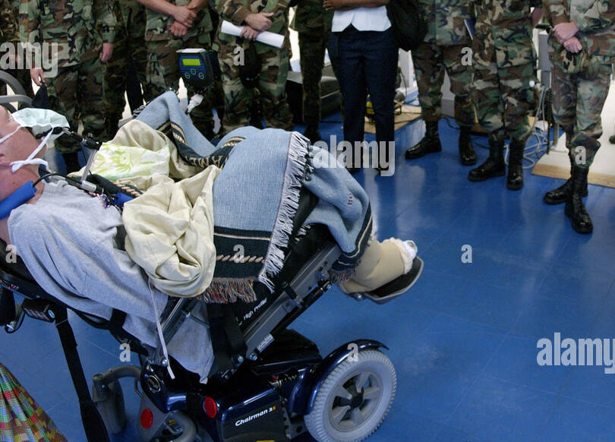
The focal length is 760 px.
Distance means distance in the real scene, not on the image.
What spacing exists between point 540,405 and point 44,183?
1.91 metres

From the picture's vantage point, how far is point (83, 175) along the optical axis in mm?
2385

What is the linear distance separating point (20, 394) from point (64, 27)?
3.70 meters

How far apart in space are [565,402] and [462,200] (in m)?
2.12

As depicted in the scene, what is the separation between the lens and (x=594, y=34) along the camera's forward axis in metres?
4.18

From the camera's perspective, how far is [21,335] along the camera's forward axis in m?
3.66

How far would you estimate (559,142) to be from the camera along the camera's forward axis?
559cm

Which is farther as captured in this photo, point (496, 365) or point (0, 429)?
point (496, 365)

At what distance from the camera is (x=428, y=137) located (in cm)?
566

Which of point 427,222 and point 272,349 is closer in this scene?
point 272,349

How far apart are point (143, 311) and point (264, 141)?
23.8 inches

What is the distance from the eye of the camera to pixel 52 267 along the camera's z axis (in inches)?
80.8

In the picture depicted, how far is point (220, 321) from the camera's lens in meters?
2.34

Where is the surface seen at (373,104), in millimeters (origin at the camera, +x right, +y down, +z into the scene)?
(460, -815, 5263)

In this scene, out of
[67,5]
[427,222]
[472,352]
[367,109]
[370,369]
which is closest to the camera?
[370,369]

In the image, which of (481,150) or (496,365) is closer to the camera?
(496,365)

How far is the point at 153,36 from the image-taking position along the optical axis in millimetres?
5767

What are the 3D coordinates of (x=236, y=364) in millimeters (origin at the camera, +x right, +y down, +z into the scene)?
(-219, 444, 2400)

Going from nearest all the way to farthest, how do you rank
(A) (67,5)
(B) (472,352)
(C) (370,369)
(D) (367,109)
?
(C) (370,369) < (B) (472,352) < (A) (67,5) < (D) (367,109)

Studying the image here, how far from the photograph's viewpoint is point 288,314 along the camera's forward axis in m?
2.56

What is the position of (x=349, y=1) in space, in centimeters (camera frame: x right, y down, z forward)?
(28, -144, 493)

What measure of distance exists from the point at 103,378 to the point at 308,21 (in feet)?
12.9

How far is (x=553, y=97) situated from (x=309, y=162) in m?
2.68
